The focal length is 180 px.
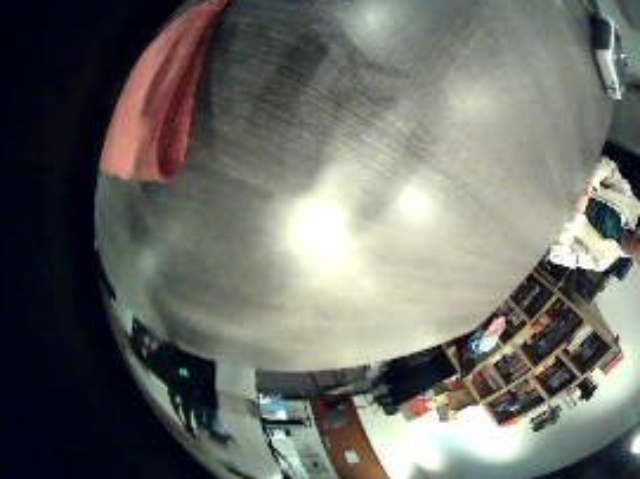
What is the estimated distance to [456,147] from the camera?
0.09 meters

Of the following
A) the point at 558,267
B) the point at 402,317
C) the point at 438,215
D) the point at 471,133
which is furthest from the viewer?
the point at 558,267

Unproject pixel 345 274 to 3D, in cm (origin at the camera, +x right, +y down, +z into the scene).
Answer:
(2.1, 3.1, 15.7)

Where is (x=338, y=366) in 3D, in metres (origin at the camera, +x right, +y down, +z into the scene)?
(0.010, 0.223, 0.289)

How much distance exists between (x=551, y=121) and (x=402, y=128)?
192 millimetres

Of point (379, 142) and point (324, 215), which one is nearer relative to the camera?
point (379, 142)

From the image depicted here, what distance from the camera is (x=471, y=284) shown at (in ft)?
0.61

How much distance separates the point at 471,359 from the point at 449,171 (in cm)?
181.4

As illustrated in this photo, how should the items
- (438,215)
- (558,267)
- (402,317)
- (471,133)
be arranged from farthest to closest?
1. (558,267)
2. (402,317)
3. (438,215)
4. (471,133)

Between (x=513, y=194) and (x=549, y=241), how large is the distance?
263 mm

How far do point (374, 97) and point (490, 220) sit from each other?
0.17 meters

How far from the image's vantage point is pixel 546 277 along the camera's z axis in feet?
2.14

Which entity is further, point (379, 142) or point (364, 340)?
point (364, 340)

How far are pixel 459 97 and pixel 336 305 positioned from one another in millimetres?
209

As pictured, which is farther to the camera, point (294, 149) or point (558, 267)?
point (558, 267)

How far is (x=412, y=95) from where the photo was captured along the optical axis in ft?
0.25

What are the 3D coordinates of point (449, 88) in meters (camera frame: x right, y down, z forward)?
(0.069, -0.099, 0.067)

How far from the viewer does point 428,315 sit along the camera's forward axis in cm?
21.6

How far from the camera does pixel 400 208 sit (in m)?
0.12

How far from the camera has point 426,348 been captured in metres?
0.30

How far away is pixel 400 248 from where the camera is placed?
14.2cm

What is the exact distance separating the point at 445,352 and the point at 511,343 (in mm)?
902

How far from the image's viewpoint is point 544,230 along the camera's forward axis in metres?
0.13
